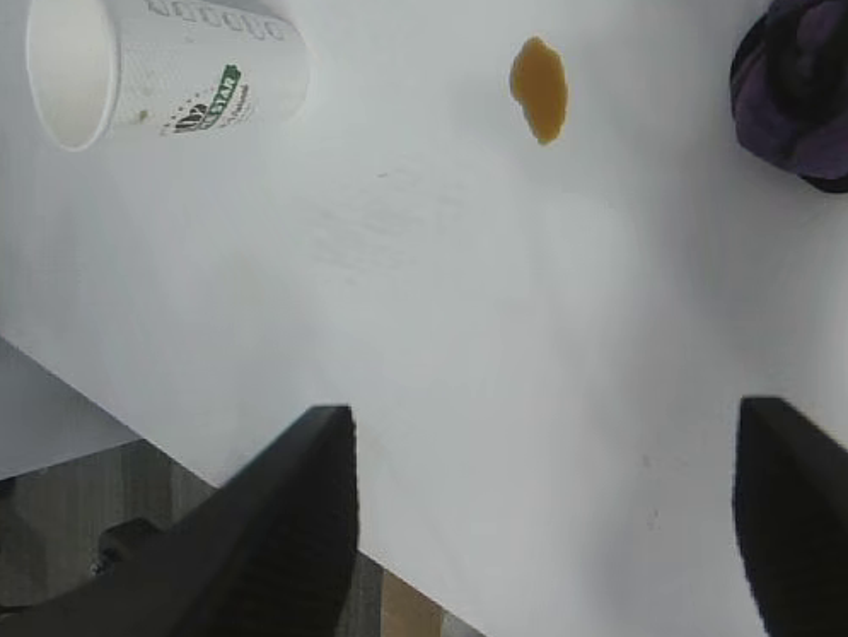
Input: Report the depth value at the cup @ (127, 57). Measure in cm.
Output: about 34.8 cm
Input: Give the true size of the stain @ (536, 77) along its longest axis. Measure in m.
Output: about 0.044 m
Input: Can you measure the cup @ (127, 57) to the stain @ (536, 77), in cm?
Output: about 16.5 cm
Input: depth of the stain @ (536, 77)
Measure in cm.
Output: about 37.9 cm
